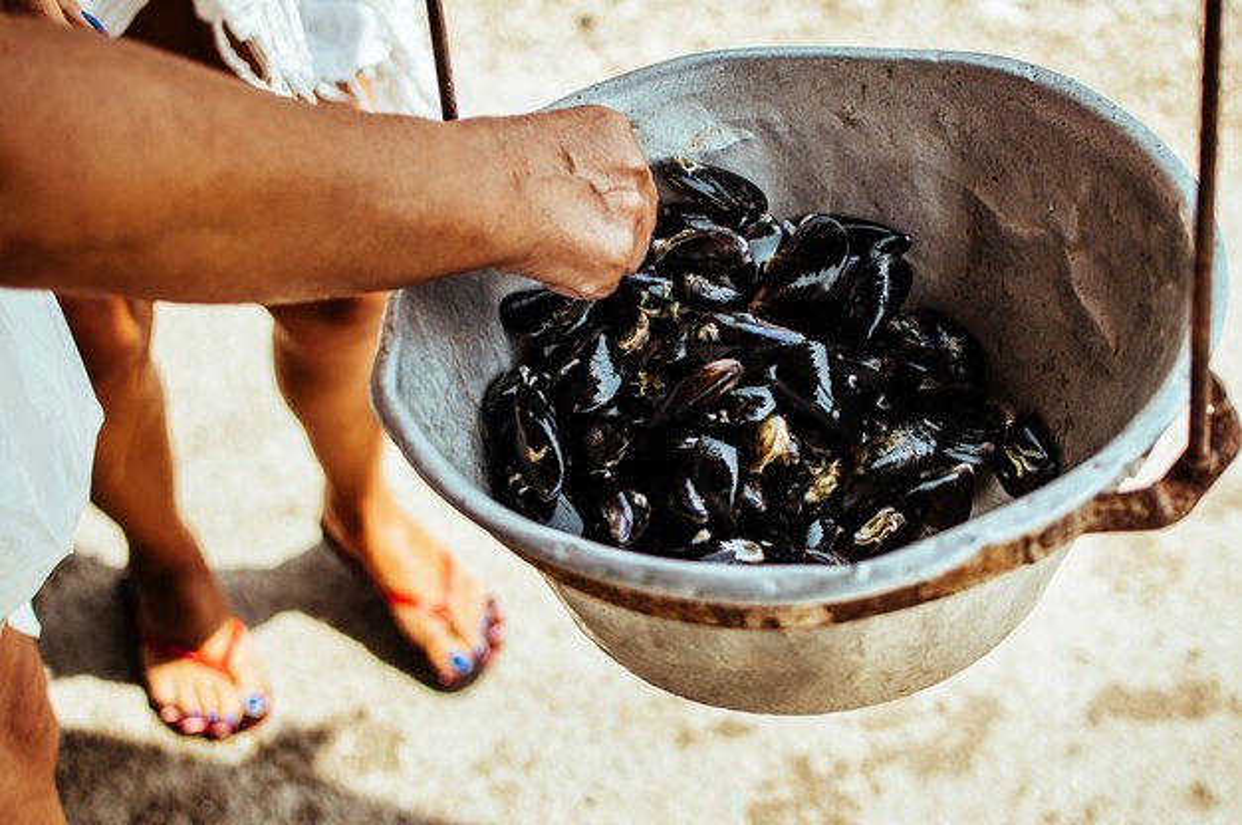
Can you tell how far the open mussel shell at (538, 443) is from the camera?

0.873 m.

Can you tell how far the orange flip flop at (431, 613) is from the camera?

Estimated at 1.385 m.

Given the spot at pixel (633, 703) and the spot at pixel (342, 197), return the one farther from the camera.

The spot at pixel (633, 703) lies farther out.

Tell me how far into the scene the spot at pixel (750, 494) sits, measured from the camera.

I'd estimate 0.875 m.

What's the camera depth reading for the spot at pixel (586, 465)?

Approximately 0.901 m.

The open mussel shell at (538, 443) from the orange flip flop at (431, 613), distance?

Just about 0.539 m.

